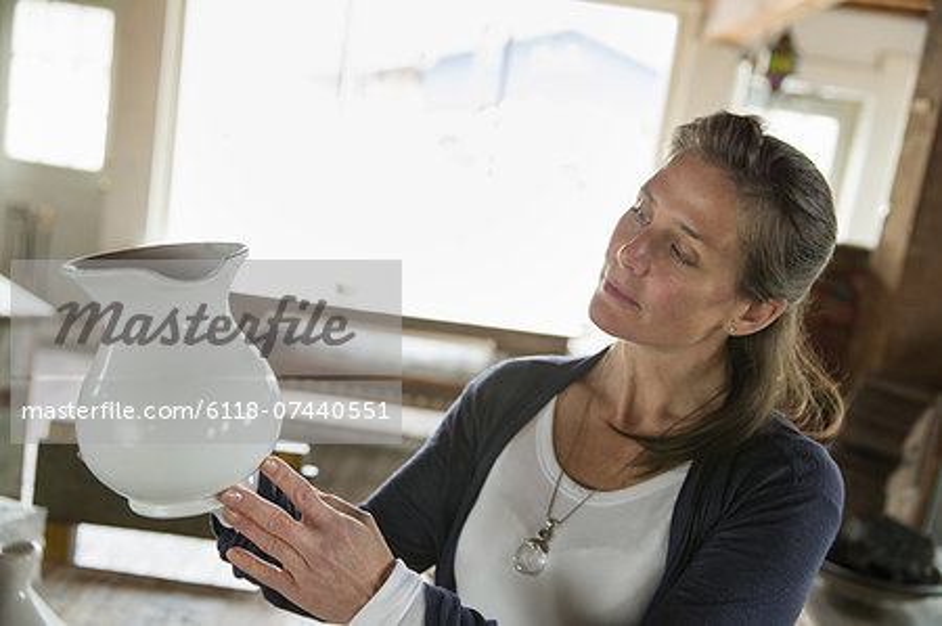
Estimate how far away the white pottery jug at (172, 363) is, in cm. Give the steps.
Edges: (172, 244), (172, 518)
Actual size ≈ 22.5 cm
Size in pixels = 518 − 244 = 274 px
Focal length ≈ 930 px
Distance from the camera = focal length × actual size ÷ size in pixels = 930 × 22.5 ÷ 274 = 76.4 cm
